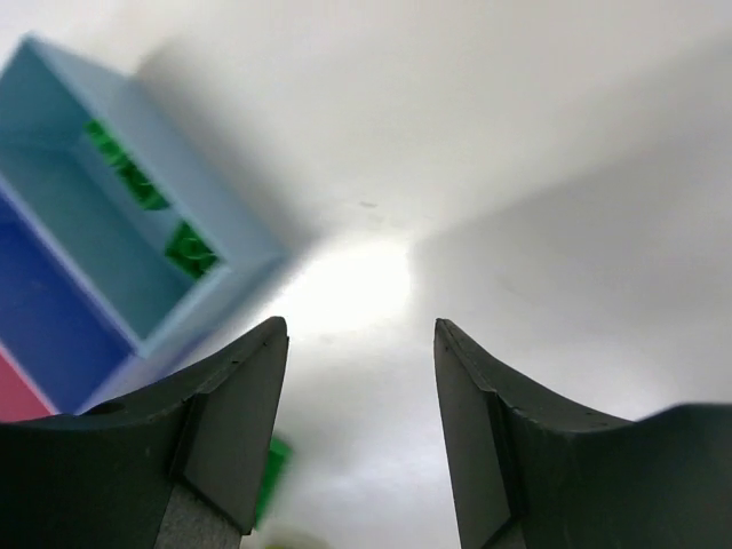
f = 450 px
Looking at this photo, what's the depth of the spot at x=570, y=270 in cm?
Approx. 25.4 cm.
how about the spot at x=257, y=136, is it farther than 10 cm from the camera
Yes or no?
Yes.
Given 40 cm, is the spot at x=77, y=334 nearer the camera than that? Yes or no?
Yes.
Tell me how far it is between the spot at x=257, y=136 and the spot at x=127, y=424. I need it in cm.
Approx. 25.4 cm.
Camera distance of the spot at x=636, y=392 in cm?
Approx. 25.3 cm.
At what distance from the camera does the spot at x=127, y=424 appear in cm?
Approx. 6.1 cm.
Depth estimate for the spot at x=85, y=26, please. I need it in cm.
Approx. 30.6 cm.
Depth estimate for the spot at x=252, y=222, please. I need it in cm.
Approx. 28.3 cm.
